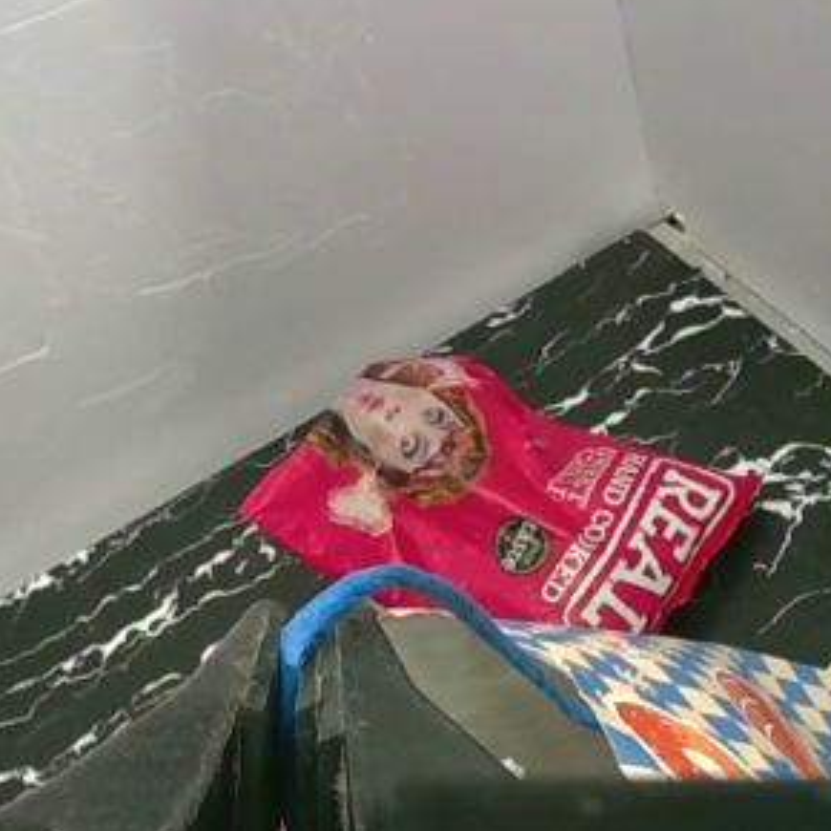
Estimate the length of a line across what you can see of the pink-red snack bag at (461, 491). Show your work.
Physical size ~ 22.7 cm
Opposite edges: (312, 429), (693, 589)
Apparent size = sqrt((693 - 312)**2 + (589 - 429)**2) = 413 px
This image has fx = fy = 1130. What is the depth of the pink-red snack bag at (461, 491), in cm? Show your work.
Distance = focal length * physical size / apparent size = 1130 * 22.7 / 413 = 62.1 cm
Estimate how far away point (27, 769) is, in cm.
70.9
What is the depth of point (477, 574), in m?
0.608
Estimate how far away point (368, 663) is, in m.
0.119
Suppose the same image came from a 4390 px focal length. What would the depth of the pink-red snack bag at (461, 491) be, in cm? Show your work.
Distance = focal length * physical size / apparent size = 4390 * 22.7 / 413 = 241.3 cm
